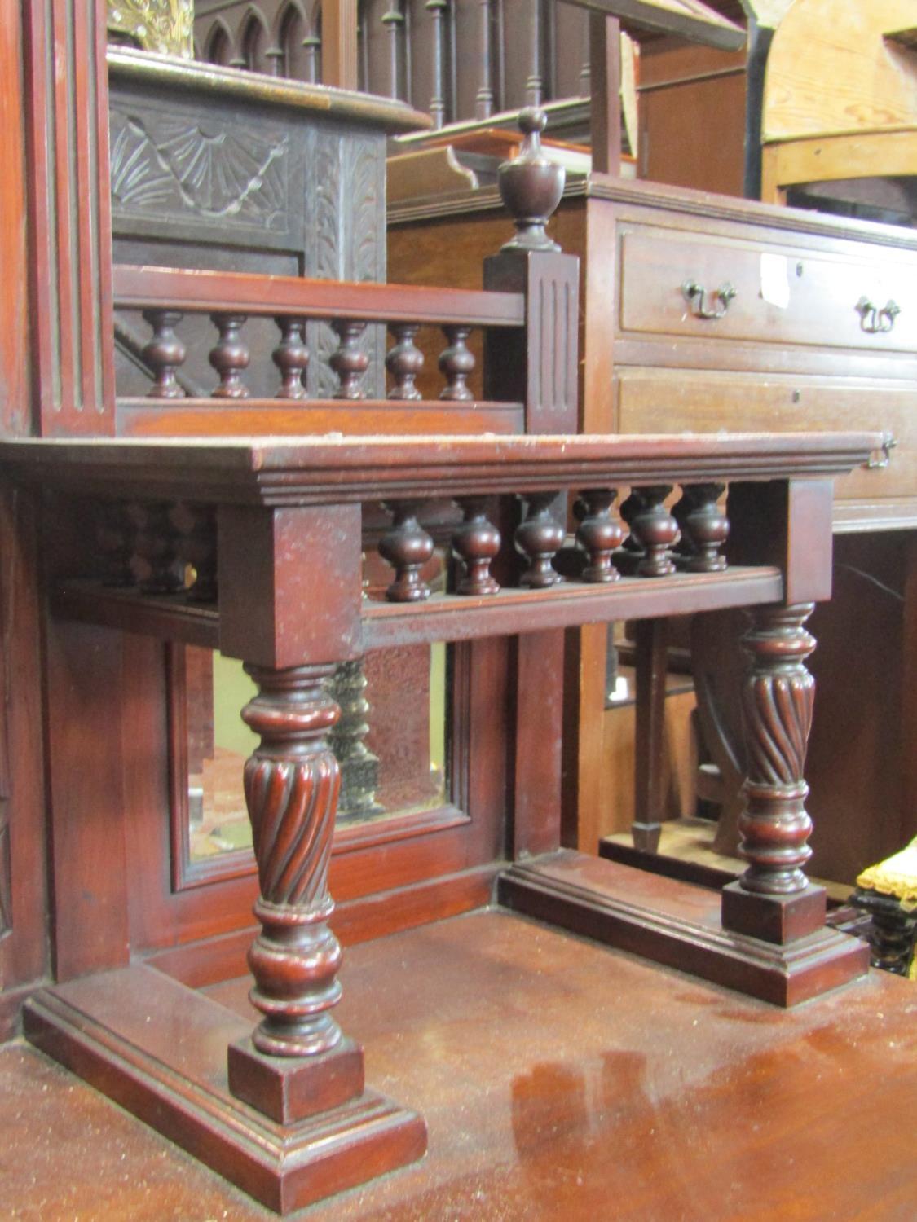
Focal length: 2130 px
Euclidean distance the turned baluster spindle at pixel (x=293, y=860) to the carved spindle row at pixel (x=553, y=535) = 0.25 metres
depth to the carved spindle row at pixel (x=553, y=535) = 1.23 metres
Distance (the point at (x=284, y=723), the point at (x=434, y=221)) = 0.77 metres
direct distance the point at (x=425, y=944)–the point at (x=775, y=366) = 0.59 metres
